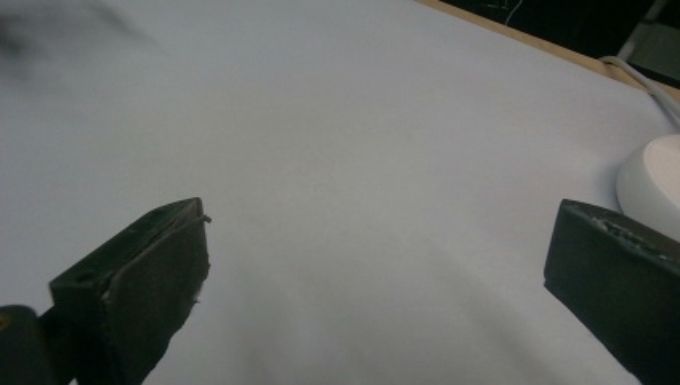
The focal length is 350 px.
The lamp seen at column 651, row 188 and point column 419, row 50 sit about 0.237 metres from each other.
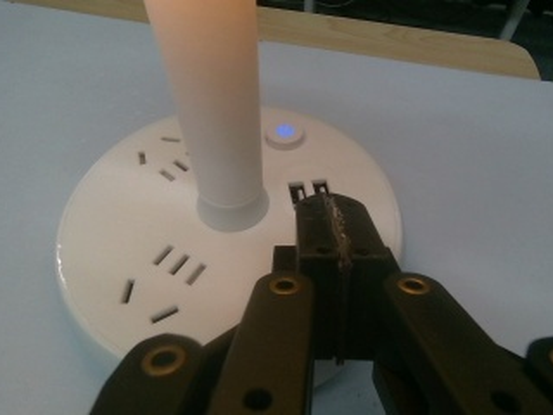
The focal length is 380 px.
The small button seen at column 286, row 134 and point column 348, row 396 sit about 0.098 metres from each other.
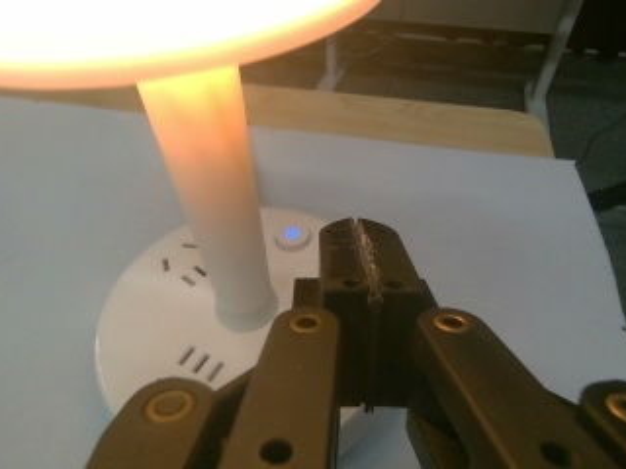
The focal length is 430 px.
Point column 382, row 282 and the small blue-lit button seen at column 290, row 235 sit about 0.112 metres from each other.
